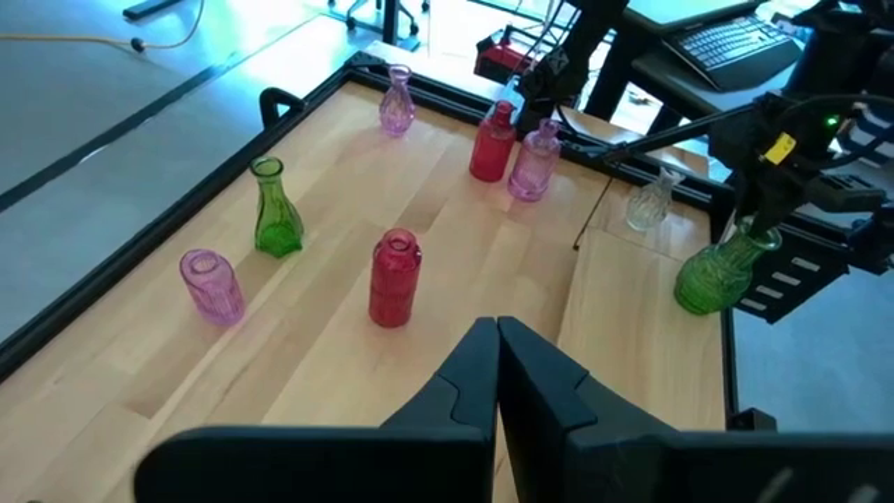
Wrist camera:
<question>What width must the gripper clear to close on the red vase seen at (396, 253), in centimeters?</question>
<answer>4.8</answer>
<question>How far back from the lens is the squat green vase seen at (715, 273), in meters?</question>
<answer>0.540</answer>
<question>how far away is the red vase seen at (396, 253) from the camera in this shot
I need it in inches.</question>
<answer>18.2</answer>
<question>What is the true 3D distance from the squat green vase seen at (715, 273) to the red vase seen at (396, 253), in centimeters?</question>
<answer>38.3</answer>
